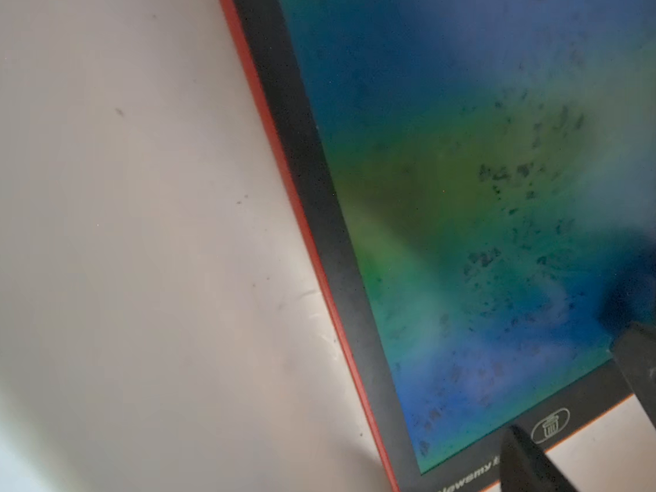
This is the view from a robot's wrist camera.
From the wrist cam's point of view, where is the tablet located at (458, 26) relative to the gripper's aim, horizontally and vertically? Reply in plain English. 0.022 metres right and 0.085 metres up to line up with the tablet located at (458, 26).
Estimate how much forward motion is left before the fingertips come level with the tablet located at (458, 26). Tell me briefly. 0.050 metres.
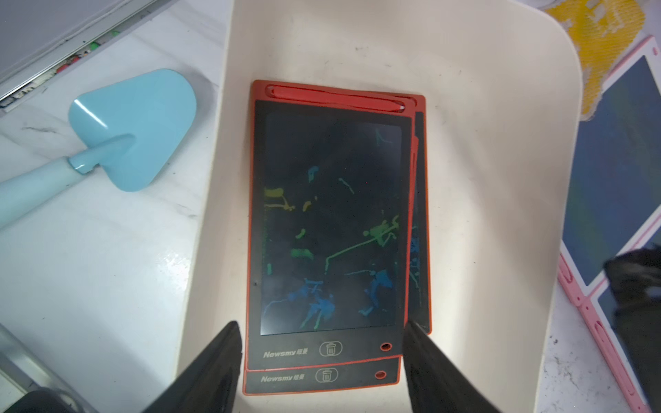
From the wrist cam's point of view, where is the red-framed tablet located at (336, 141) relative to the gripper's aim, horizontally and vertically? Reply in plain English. 0.009 metres right and 0.043 metres up to line up with the red-framed tablet located at (336, 141).
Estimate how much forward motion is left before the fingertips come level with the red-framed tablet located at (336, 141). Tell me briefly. 0.139 metres.
